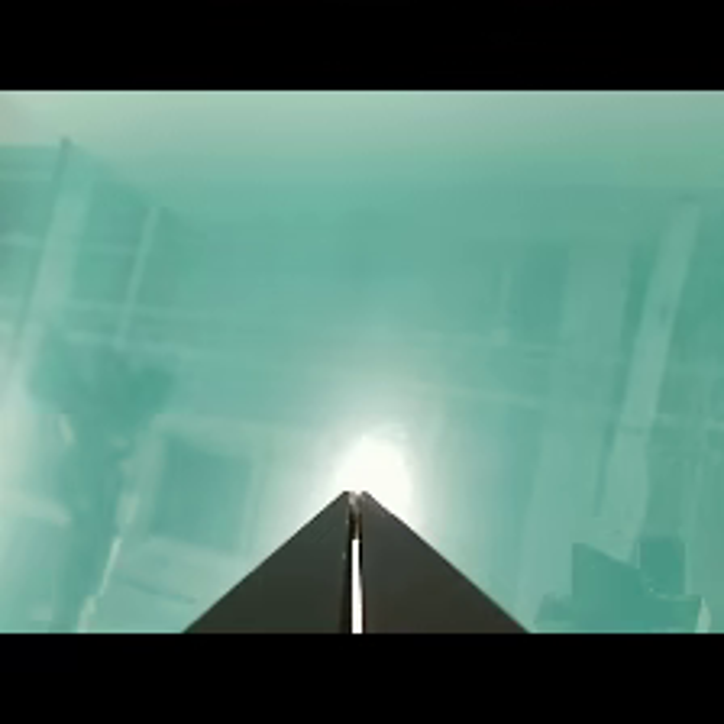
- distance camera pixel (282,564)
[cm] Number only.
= 12.7
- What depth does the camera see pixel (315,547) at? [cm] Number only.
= 13.4
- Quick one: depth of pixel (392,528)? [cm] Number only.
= 14.4
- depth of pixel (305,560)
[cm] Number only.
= 12.8
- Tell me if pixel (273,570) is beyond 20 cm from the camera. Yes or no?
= No
